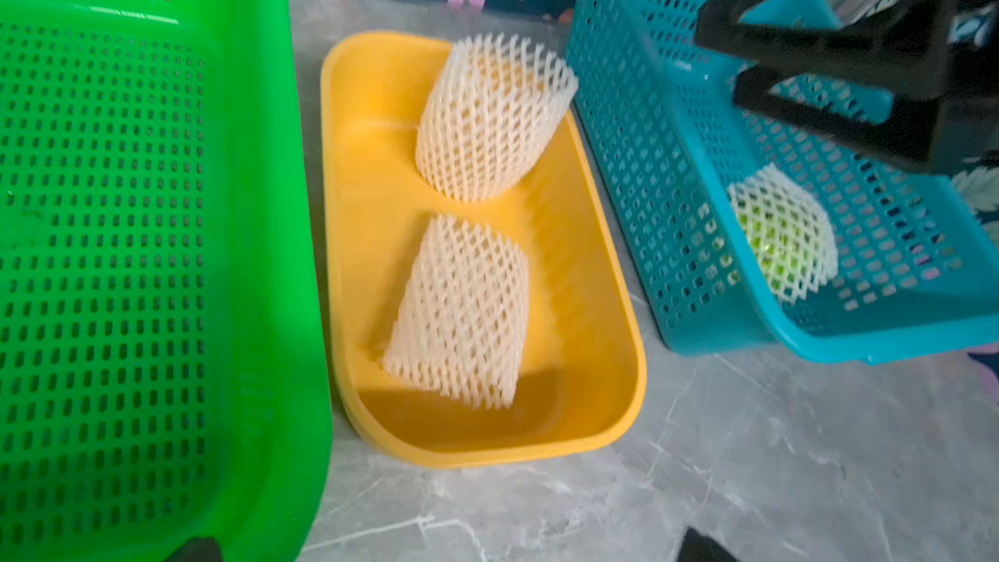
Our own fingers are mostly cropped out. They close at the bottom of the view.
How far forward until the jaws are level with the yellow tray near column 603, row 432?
11.0 cm
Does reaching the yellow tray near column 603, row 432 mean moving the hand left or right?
right
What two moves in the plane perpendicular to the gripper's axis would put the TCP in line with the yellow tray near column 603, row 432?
right 6.8 cm, down 6.9 cm
